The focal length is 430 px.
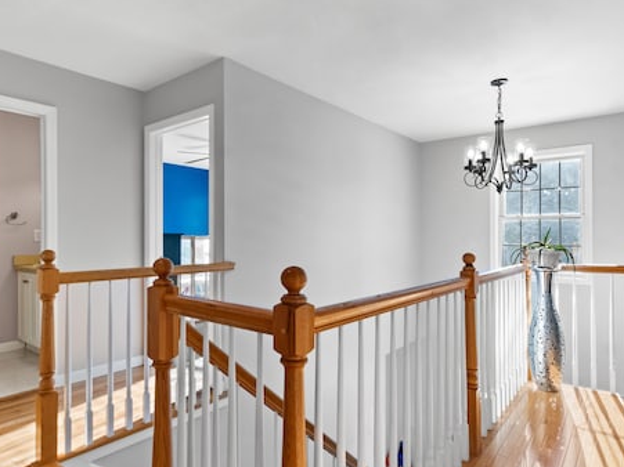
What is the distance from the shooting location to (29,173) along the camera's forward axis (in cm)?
449

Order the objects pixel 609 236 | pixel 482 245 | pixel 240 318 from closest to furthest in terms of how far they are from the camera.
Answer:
pixel 240 318
pixel 609 236
pixel 482 245

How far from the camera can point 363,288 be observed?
4556 mm

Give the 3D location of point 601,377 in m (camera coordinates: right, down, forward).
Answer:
(2.90, 1.45, 4.28)

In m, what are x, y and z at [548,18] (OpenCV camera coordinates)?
(1.38, -1.25, 2.53)

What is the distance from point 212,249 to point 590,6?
2.74m

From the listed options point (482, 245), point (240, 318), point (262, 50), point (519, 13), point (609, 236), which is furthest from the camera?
point (482, 245)

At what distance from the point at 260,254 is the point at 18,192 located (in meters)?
2.93

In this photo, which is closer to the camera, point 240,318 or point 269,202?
point 240,318

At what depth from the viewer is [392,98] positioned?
13.0 ft

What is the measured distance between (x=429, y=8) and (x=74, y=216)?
2.89 meters

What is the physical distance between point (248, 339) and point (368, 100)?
2418 millimetres

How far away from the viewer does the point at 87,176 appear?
11.3ft

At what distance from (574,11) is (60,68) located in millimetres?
3496

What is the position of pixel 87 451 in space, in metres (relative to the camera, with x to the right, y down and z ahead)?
(-1.17, 1.14, 2.20)

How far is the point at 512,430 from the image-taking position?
243 centimetres

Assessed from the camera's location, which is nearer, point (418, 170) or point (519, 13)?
point (519, 13)

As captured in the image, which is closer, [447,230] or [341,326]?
[341,326]

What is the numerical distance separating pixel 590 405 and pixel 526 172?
73.1 inches

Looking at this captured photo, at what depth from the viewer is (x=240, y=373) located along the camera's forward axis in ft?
6.24

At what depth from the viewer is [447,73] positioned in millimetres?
3371

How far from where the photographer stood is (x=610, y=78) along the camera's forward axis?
11.3 feet

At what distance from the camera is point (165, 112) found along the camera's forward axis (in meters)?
3.59
